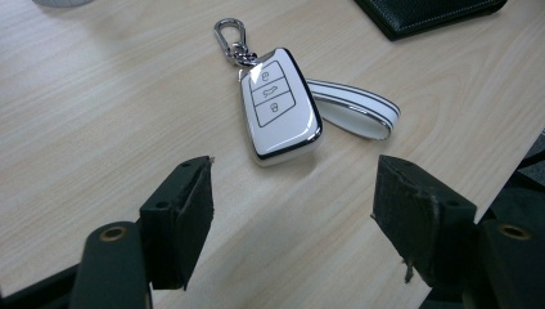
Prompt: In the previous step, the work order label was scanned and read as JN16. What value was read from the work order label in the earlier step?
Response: The work order label was read as JN16.

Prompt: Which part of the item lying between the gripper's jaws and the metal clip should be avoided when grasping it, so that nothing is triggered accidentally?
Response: The buttons on its face.

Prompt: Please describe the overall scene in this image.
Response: A white key fob with a metal clip and a striped strap loop rests on a light wood-grain tabletop. Two dark gripper jaws extend into view from the lower part of the image. A black, leather-like item lies near the upper right edge of the table.

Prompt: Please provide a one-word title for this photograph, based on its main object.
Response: Keys

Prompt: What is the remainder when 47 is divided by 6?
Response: The remainder when 47 is divided by 6 is 5.

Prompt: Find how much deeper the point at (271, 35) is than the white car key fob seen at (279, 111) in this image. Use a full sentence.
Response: The extra depth of the point at (271, 35) over the white car key fob seen at (279, 111) is 6.2 centimetres.

